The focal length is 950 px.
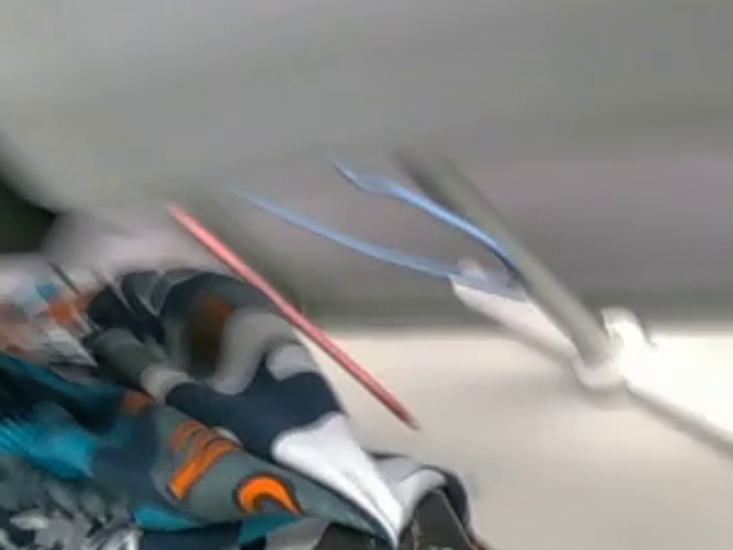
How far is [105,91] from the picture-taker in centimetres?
11.2

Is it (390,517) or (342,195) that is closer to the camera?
(390,517)

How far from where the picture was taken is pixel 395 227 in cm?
81.3

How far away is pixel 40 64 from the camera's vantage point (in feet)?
0.36

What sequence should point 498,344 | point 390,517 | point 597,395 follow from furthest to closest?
1. point 498,344
2. point 597,395
3. point 390,517

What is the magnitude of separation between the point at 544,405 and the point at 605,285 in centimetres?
12.1

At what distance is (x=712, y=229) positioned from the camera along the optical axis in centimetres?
64.5

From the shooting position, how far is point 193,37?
10.5cm

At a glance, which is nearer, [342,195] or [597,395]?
[597,395]

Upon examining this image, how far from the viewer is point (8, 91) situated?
114 millimetres

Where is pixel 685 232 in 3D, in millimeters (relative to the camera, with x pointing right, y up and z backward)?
(221, 30, -657)

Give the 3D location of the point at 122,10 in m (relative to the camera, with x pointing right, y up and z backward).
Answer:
(-0.025, 0.028, -0.103)

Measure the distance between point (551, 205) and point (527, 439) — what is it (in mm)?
172

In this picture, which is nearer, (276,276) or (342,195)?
(342,195)

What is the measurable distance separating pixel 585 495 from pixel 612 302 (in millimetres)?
180

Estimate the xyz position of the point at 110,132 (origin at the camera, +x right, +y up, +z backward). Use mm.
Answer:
(-30, 17, -116)

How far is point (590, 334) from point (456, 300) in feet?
0.68

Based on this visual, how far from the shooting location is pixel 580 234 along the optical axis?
27.92 inches

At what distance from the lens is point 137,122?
0.11 meters

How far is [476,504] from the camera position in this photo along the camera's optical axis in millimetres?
661

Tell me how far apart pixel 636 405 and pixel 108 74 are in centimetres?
56.9

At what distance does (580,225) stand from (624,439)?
16.9cm

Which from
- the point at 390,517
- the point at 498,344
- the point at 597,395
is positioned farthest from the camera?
the point at 498,344
